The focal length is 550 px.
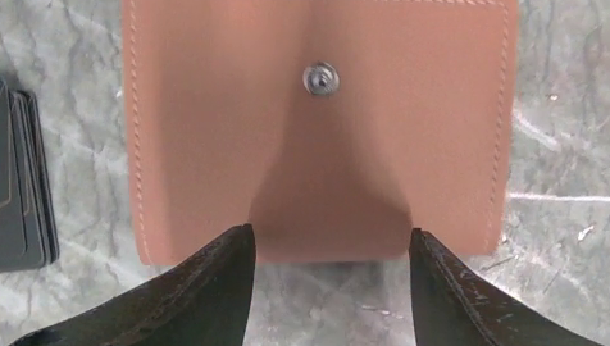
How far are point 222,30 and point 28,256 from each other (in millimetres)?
92

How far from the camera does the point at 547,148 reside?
17.2 cm

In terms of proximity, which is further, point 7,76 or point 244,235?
point 7,76

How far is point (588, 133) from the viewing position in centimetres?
17.1

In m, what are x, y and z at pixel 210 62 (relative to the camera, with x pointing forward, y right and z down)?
(0.149, -0.024, -0.029)

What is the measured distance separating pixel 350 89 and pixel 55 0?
9.4cm

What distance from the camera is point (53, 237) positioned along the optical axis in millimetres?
178

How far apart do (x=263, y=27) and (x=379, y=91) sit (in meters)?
0.035

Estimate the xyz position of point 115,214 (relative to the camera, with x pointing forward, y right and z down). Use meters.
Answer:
(0.178, -0.058, 0.013)

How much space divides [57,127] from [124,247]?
4.2cm

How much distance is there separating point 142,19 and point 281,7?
3.6cm

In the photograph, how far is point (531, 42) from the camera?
0.168 metres

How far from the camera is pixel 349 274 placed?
0.178m

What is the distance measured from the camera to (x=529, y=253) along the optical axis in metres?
0.176

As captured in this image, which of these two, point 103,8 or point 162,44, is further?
point 103,8

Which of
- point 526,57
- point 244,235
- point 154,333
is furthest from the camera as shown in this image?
point 526,57

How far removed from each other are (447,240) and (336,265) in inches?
1.53

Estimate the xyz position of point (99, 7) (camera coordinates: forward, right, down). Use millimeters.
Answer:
(171, -61, -50)

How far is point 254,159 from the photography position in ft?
0.502

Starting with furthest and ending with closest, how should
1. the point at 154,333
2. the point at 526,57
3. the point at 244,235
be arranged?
1. the point at 526,57
2. the point at 244,235
3. the point at 154,333

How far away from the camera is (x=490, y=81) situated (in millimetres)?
149

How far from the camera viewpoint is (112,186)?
0.177 m

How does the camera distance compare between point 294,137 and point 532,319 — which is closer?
point 532,319
